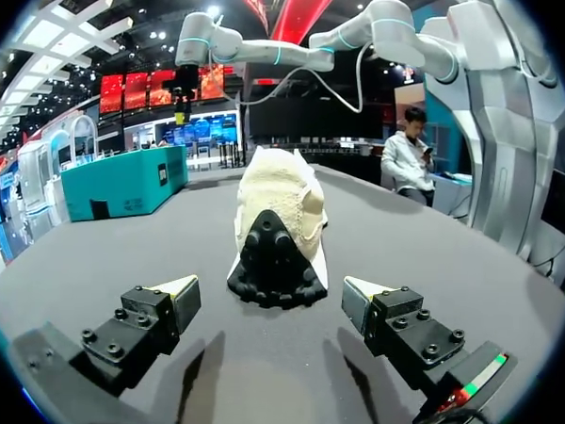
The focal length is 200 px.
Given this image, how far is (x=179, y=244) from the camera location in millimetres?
252

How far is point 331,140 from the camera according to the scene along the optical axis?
254.7 centimetres

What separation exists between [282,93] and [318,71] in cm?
232.2

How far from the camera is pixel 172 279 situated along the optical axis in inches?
7.17

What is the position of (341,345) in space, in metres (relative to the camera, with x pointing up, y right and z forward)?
(-0.094, 0.042, 0.113)

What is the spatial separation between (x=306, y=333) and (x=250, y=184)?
116 millimetres

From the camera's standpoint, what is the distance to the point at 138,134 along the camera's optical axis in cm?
396.5

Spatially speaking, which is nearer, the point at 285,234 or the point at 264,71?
the point at 285,234

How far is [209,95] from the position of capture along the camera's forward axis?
453.6 centimetres

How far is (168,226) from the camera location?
311 millimetres

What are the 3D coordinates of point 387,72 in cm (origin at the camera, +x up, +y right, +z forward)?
(317.6, 241.3, 324.3)

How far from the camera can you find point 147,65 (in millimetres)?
3222

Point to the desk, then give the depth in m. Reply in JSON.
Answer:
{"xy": [267, 365], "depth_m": 0.101}

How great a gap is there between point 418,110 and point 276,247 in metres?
1.847

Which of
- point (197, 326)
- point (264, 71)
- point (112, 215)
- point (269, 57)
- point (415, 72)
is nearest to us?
point (197, 326)

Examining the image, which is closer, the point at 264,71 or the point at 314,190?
the point at 314,190

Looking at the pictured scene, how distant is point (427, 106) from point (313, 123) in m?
1.513

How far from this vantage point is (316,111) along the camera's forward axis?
235.9 cm
